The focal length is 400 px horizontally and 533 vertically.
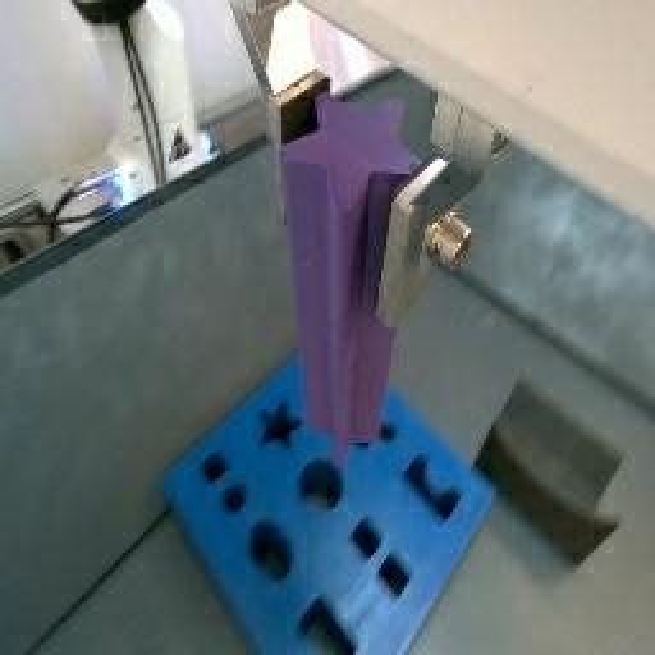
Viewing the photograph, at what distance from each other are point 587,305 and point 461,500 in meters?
0.320

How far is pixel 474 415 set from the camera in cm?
49.4

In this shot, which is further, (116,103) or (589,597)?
(116,103)

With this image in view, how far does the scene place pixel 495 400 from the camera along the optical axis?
50.8 centimetres

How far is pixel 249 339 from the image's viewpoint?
0.468 m

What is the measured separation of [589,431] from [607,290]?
0.580ft

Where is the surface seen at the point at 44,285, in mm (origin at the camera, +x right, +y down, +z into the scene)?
(-245, -30, 353)

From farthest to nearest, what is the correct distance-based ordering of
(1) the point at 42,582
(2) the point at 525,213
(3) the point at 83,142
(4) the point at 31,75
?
1. (3) the point at 83,142
2. (4) the point at 31,75
3. (2) the point at 525,213
4. (1) the point at 42,582

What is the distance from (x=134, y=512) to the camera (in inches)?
15.33

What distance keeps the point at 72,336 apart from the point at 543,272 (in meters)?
0.591

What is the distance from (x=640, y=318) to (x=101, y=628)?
0.670 metres

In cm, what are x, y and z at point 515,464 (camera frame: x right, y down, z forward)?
(19.7, 10.1, 40.1)

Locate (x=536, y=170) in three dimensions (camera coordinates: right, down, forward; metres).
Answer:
(0.321, -0.178, 0.589)

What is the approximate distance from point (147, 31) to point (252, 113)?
527 mm

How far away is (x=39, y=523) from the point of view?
0.343m

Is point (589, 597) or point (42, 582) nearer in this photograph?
point (42, 582)

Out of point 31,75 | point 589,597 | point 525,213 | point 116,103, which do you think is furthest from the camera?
point 31,75

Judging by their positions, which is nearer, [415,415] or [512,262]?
[415,415]

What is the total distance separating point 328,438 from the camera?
40.8 centimetres

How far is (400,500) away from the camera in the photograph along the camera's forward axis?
37.8 centimetres

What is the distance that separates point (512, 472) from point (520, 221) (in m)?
0.313

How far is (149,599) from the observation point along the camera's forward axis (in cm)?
36.8

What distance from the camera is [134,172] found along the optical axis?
1.912 feet
